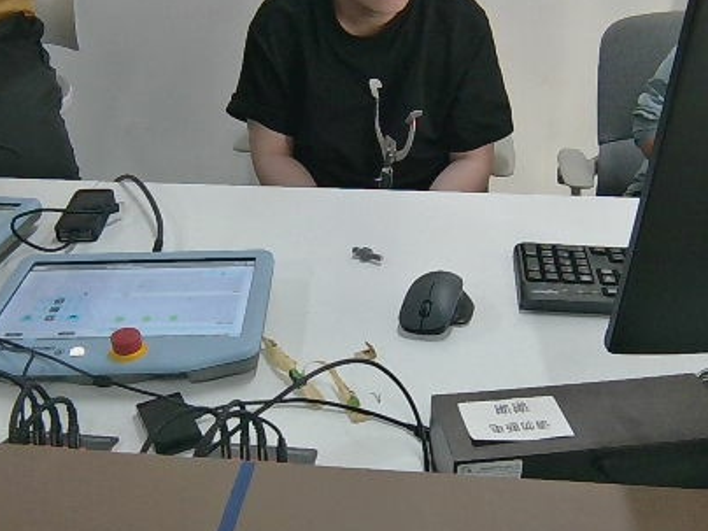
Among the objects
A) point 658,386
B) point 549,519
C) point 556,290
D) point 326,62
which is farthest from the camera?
point 326,62

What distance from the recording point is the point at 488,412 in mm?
642

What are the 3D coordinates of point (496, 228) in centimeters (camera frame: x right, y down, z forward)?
(18.8, -4.8, 106.8)

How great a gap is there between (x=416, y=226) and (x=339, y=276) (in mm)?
161

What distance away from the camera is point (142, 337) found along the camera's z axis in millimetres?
797

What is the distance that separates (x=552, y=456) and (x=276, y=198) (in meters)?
0.66

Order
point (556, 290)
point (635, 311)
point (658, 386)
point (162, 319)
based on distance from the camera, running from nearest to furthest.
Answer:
point (635, 311) < point (658, 386) < point (162, 319) < point (556, 290)

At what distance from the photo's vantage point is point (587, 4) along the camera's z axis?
2.22 meters

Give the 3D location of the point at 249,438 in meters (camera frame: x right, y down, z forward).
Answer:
(-0.083, 0.139, 0.643)

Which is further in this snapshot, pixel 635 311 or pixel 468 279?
pixel 468 279

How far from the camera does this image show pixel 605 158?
1.66 metres

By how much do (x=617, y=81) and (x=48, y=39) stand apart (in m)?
1.23

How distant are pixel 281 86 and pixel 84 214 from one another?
56.5cm

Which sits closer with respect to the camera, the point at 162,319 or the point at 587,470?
the point at 587,470

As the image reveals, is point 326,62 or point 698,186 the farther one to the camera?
point 326,62

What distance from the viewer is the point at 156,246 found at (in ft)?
3.29

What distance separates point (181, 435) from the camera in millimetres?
705

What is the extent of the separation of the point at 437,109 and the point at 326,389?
2.853ft

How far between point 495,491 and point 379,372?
29.4cm

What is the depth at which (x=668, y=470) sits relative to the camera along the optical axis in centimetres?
62.3

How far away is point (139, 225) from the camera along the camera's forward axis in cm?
109.1

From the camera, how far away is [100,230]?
1067 mm

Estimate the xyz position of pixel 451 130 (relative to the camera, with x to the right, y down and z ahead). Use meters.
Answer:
(0.184, -0.255, 1.540)
